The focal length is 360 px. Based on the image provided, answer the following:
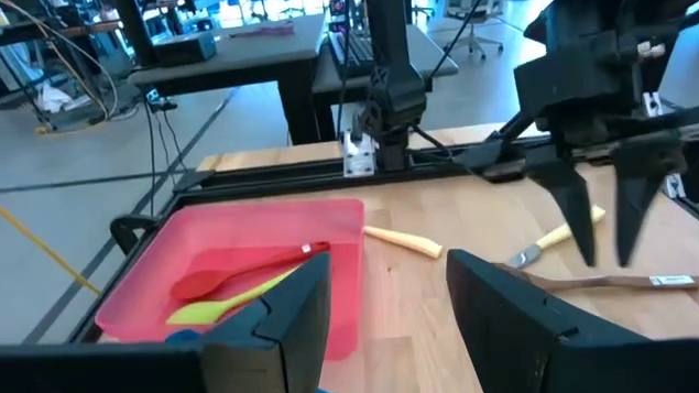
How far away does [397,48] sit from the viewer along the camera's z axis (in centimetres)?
47.5

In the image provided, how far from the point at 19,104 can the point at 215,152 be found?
3319 mm

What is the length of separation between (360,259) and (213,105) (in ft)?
12.09

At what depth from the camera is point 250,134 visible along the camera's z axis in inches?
115.70

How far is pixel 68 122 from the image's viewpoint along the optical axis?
372.9 centimetres

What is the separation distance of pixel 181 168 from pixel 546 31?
2750mm

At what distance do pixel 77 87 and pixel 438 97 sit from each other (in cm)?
385.5

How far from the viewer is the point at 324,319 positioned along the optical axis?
0.300 ft

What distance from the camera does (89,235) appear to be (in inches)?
82.11

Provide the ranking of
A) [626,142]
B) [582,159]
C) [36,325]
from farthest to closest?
[36,325]
[582,159]
[626,142]

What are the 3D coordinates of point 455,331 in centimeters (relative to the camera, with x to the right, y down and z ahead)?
(10.5, 13.4, 35.0)

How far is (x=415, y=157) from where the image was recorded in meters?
0.60

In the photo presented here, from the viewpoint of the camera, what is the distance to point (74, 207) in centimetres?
236.4

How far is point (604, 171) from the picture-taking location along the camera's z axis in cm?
53.9

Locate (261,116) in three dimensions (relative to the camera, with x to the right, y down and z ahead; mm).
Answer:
(-800, -730, 3256)

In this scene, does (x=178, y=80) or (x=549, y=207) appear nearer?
(x=549, y=207)

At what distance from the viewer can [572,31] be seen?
0.799 ft

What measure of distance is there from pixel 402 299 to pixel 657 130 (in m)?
0.27

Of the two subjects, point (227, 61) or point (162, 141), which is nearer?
point (227, 61)

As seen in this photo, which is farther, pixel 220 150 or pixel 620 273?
pixel 220 150

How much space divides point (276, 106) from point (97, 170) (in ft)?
5.16

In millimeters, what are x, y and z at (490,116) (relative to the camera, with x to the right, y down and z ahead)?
(1076, -614, 2712)

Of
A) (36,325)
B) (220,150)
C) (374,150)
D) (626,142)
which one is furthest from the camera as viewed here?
(220,150)
